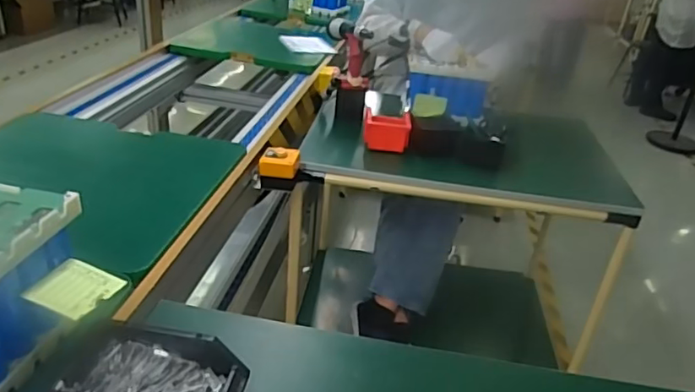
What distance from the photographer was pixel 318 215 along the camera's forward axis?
1960 mm

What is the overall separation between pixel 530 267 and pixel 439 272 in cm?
61.4

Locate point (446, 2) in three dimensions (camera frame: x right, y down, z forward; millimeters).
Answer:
(329, -633, 1868)

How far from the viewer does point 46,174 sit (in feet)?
4.12

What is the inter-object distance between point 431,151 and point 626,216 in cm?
47.3

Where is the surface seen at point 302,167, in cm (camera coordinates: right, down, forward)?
(-9.6, -6.0, 123.9)

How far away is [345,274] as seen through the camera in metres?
1.97

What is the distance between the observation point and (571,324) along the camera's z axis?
1.84m

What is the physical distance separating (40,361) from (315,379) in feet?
1.04

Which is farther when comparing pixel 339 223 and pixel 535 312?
pixel 339 223

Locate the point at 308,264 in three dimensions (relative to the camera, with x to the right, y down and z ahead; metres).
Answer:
(-0.136, 0.245, 1.998)

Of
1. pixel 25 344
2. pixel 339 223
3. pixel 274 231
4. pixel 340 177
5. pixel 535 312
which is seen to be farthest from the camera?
pixel 339 223

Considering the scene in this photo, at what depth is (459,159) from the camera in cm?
140.2

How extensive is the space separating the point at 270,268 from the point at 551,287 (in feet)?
3.63

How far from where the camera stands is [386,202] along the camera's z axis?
1760mm

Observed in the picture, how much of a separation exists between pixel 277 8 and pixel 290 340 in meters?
2.14

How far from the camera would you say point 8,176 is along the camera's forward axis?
1196 millimetres

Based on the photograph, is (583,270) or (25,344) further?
(583,270)

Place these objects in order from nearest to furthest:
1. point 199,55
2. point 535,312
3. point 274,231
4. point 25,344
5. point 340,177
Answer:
point 25,344
point 340,177
point 274,231
point 535,312
point 199,55

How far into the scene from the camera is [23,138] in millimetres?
1224

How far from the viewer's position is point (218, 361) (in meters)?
0.66

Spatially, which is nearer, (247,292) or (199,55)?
(247,292)

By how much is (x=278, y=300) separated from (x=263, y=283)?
0.11 meters
